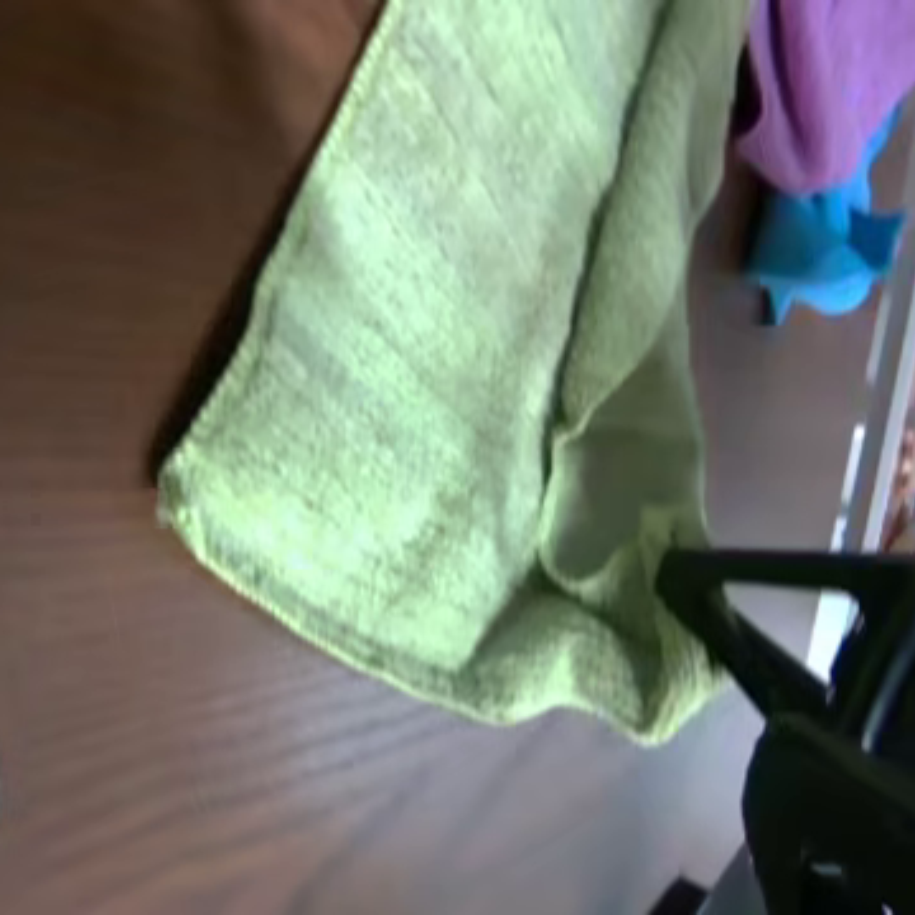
How far do the arm's fingertips sit from the cloth at <435, 466> in cm? Tell me briefly.
My estimate: 13.4 cm.
